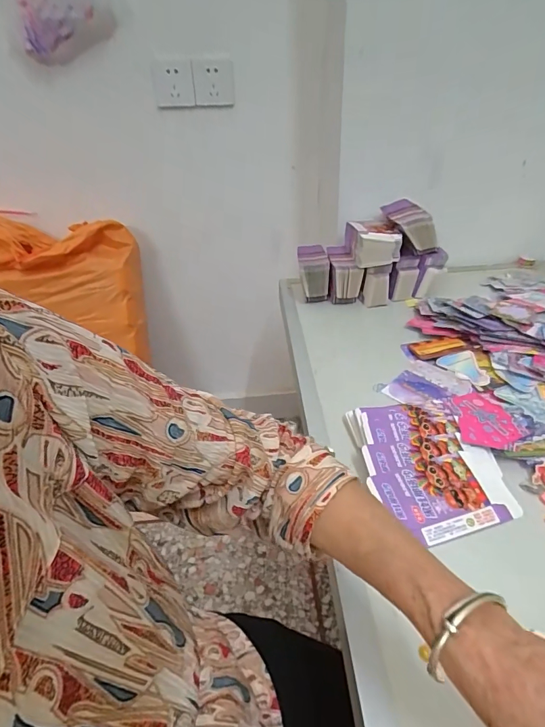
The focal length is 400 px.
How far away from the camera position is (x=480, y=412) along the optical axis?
0.519 metres

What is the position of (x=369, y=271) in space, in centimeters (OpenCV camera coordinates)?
(18.8, -17.9, 77.8)

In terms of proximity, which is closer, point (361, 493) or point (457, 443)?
point (361, 493)

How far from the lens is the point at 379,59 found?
516mm

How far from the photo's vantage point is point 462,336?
2.237 ft

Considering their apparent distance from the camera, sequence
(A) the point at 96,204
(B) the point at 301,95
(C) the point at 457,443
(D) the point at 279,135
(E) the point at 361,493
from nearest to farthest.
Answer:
(E) the point at 361,493, (C) the point at 457,443, (B) the point at 301,95, (D) the point at 279,135, (A) the point at 96,204

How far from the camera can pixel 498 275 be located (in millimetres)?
890

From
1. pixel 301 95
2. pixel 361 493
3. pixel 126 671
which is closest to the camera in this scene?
pixel 126 671

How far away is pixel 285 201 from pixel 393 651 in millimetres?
1029

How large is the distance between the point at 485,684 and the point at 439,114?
0.777 meters

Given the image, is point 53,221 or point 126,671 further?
point 53,221

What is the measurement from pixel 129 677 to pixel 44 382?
164 mm

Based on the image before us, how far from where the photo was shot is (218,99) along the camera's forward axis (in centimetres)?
89.3

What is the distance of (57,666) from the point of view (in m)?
0.183

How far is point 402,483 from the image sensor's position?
1.469 feet

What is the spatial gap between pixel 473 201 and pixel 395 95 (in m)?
0.512

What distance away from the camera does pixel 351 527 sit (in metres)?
0.273

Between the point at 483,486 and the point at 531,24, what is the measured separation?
634 mm

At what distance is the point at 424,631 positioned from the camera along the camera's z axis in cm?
21.6

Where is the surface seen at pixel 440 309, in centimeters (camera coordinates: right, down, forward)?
(31.1, -10.1, 74.6)

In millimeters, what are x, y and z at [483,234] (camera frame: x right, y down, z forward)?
(605, -370, 1156)

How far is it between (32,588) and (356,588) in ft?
0.970

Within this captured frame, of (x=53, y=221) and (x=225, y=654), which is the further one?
(x=53, y=221)
